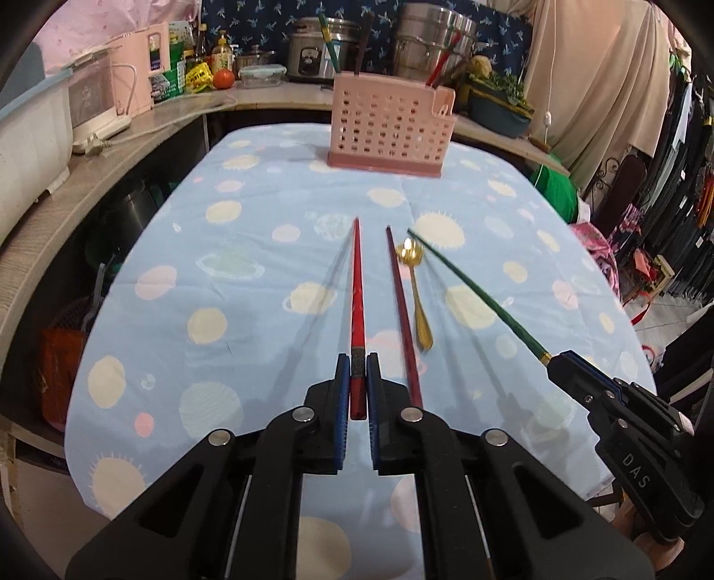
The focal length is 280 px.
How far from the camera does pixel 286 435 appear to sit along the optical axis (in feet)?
0.207

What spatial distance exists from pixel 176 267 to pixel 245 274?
0.253 feet

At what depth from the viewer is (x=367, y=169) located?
0.391 m

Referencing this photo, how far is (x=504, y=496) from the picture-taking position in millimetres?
40

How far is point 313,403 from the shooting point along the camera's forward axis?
3.33 inches

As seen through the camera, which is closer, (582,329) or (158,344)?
(158,344)

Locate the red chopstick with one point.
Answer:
(357, 304)

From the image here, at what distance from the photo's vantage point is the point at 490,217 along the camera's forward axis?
353mm

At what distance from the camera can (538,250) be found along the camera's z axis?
0.322m

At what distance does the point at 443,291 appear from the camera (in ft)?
0.827

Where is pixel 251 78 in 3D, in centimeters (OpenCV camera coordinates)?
(-32.6, -64.4, 60.5)

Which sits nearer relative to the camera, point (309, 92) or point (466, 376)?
point (466, 376)

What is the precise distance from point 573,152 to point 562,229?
3.598ft

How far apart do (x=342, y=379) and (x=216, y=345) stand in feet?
0.441

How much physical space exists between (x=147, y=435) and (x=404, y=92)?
45.8 centimetres

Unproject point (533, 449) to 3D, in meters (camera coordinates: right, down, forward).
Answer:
(0.140, 0.128, 0.157)

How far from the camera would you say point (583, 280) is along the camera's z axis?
301 mm

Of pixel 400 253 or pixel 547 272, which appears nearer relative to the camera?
pixel 400 253

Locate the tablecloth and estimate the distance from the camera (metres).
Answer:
(250,321), 0.204 metres
